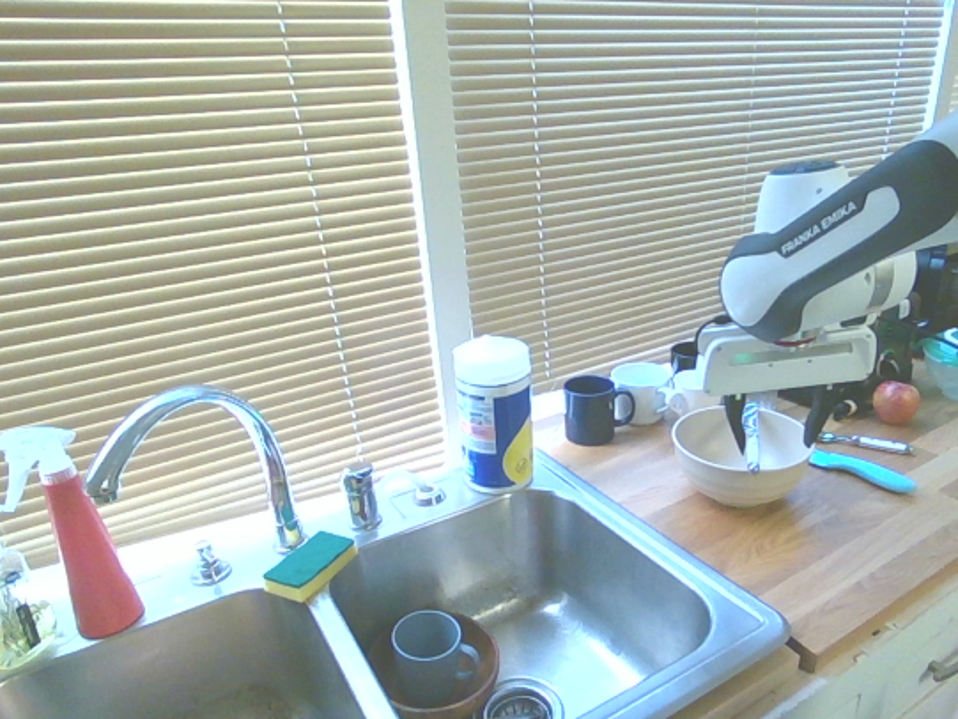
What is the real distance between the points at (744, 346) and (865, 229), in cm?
28.9
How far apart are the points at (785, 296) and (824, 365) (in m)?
0.250
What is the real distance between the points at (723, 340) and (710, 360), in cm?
2.6
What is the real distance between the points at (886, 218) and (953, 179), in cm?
4.7
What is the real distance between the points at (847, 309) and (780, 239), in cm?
10.6
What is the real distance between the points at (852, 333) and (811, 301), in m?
0.211
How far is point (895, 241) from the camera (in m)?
0.488
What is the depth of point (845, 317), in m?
0.644
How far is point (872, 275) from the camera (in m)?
0.620
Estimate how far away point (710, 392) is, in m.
0.818
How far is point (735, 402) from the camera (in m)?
0.834
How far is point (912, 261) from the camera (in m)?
0.628
